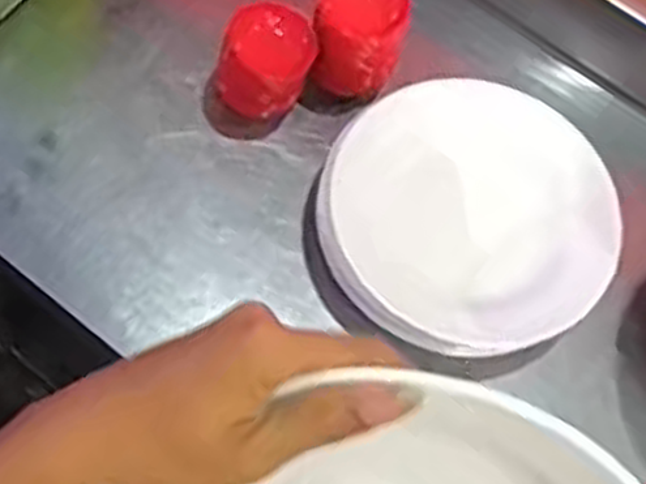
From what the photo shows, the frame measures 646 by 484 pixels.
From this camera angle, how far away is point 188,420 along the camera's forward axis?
0.376 meters

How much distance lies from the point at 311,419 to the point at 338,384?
1.8 centimetres

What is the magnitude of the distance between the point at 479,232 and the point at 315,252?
13.2cm

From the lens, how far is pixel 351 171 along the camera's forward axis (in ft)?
2.654

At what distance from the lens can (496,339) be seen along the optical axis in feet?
2.620

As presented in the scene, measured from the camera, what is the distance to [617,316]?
0.858m

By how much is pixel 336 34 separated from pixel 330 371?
50.0 cm

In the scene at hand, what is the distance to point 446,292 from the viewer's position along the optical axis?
2.656ft

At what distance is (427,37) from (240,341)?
562 millimetres

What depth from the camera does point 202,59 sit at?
0.868 m

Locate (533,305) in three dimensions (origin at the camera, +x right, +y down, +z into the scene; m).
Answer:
(0.158, 0.049, 0.803)

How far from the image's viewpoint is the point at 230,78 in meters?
0.863

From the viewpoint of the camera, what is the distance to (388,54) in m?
0.842

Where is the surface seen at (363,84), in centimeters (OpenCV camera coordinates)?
(3.1, -13.4, 86.2)

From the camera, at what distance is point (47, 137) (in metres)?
0.836

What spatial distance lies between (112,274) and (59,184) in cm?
9.5

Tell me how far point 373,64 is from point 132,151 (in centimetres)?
21.6

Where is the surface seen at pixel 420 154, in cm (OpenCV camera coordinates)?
(7.5, -7.0, 81.6)
